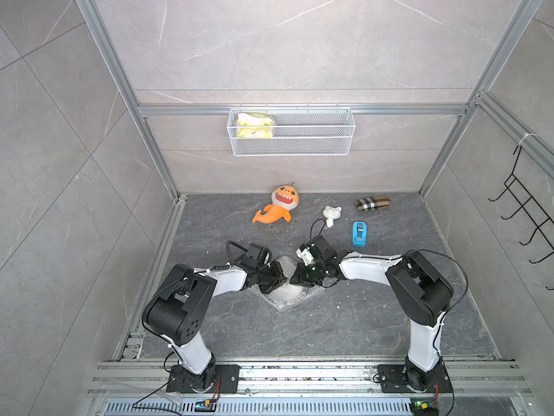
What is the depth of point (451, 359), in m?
0.80
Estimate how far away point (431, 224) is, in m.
1.15
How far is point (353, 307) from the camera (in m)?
0.89
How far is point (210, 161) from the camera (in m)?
1.13
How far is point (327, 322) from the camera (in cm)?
85.6
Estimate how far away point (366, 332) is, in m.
0.84
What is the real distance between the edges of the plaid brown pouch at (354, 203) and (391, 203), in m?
0.17
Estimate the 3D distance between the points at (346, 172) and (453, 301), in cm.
64.5
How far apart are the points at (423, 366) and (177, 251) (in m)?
0.90
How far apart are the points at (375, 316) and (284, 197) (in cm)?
56.1
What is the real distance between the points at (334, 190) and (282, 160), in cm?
31.3
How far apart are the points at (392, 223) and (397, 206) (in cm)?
11.1
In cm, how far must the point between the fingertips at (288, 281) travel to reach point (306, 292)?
7.4
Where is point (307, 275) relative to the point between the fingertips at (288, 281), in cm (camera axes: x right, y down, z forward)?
5.9, -4.0, -8.4
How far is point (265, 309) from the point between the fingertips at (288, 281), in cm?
12.3
